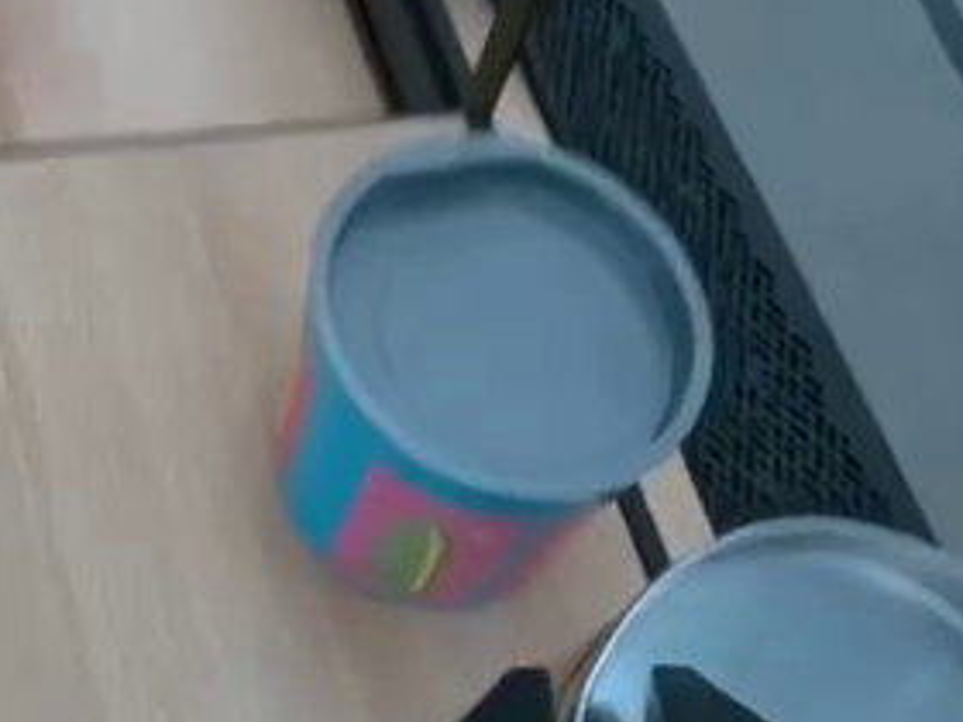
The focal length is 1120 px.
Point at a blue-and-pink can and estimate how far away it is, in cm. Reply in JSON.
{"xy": [500, 390], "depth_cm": 15.7}
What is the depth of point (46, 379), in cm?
18.8
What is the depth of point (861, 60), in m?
1.475
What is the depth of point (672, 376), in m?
0.161
